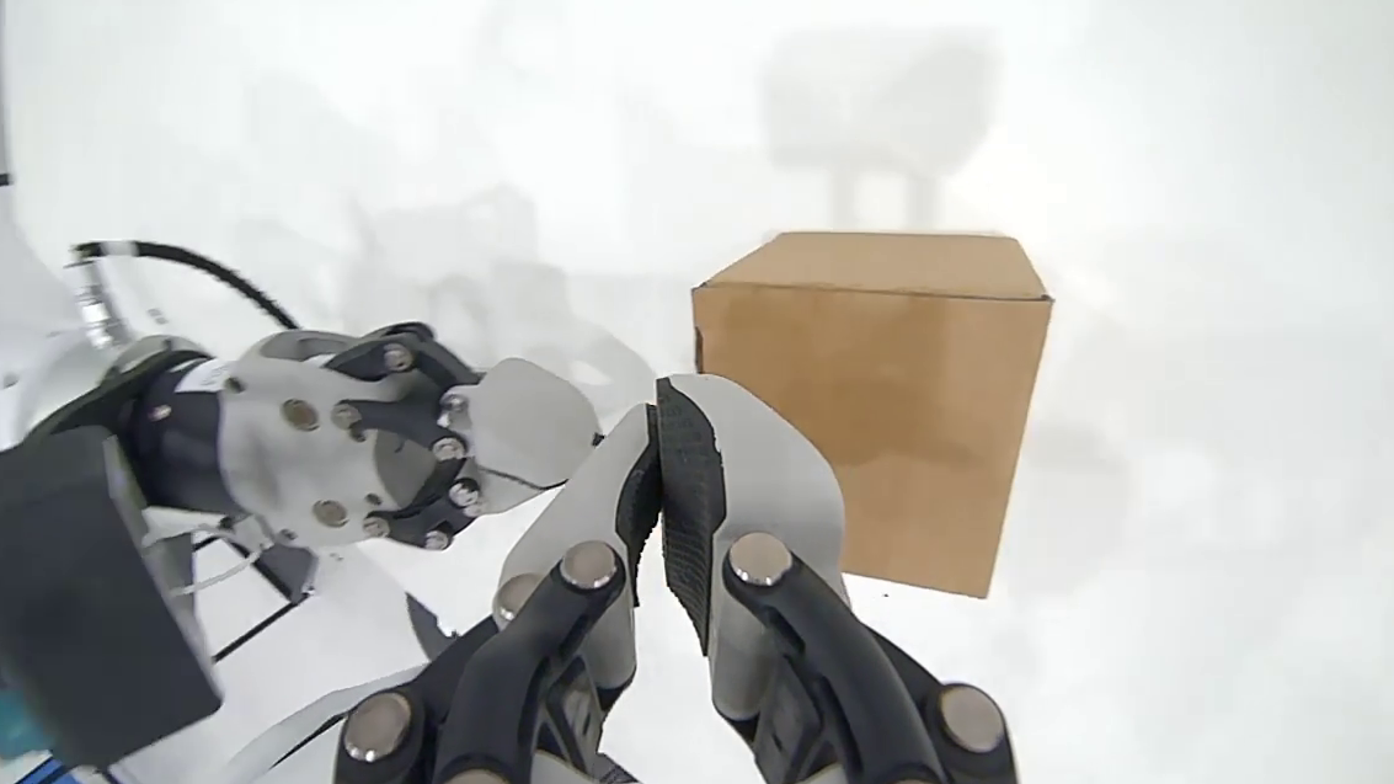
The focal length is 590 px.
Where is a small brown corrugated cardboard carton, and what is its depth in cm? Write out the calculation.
Pixel: (898, 346)
Edges: (698, 360), (1025, 423)
Span in the image = sqrt((1025 - 698)^2 + (423 - 360)^2) = 333 px
Actual span: about 7.5 cm
Depth = focal length * actual span / span in the image = 590 * 7.5 / 333 = 13.3 cm
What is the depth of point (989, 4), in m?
0.161
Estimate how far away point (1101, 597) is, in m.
0.221
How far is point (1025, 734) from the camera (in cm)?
26.1
